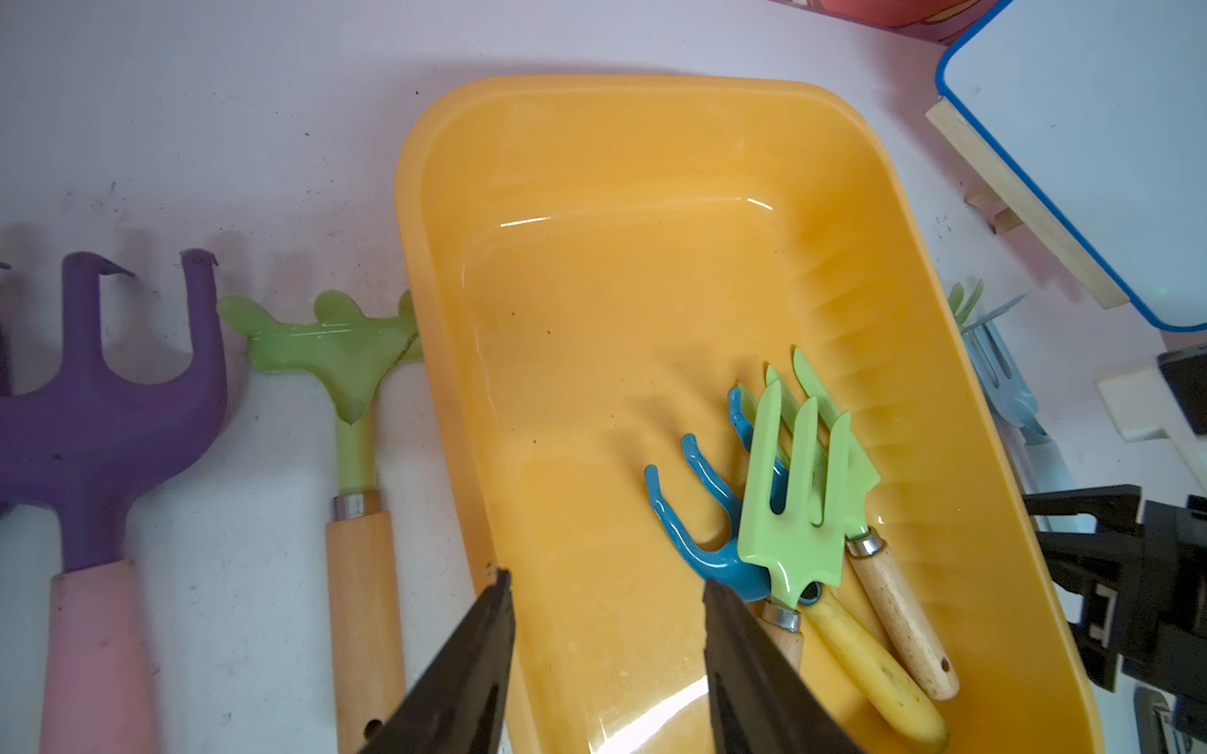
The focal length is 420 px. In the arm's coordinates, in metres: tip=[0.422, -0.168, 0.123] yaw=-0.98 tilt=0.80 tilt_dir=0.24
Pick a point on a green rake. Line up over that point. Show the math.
Green rake: pixel (340, 347)
Spot straight below the gripper: (526, 552)
Error right in the picture ≈ -0.083 m
Error up in the picture ≈ 0.080 m
Picture right, in the arm's axes = (cos(yaw), sin(yaw)) = (cos(-0.98), sin(-0.98)) = (0.557, -0.830)
Picture up, in the arm's axes = (-sin(yaw), cos(yaw)) = (0.830, 0.557)
Move = error right · picture right + error up · picture up = -0.083 · (0.557, -0.830) + 0.080 · (0.830, 0.557) = (0.020, 0.113) m
Goal = tip + move = (0.422, -0.168) + (0.020, 0.113) = (0.442, -0.055) m
Distance to move = √(0.020² + 0.113²) = 0.115 m
Lined up already (within 0.02 m)? 0.115 ≥ 0.02, so no
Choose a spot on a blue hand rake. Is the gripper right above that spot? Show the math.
Blue hand rake: pixel (688, 549)
Spot straight below the gripper: (526, 552)
Error right in the picture ≈ 0.078 m
Error up in the picture ≈ 0.000 m
Picture right, in the arm's axes = (cos(yaw), sin(yaw)) = (cos(-0.98), sin(-0.98)) = (0.557, -0.830)
Picture up, in the arm's axes = (-sin(yaw), cos(yaw)) = (0.830, 0.557)
Move = error right · picture right + error up · picture up = 0.078 · (0.557, -0.830) + 0.000 · (0.830, 0.557) = (0.043, -0.065) m
Goal = tip + move = (0.422, -0.168) + (0.043, -0.065) = (0.465, -0.233) m
Distance to move = √(0.043² + (-0.065)²) = 0.078 m
Lined up (within 0.02 m)? 0.078 ≥ 0.02, so no
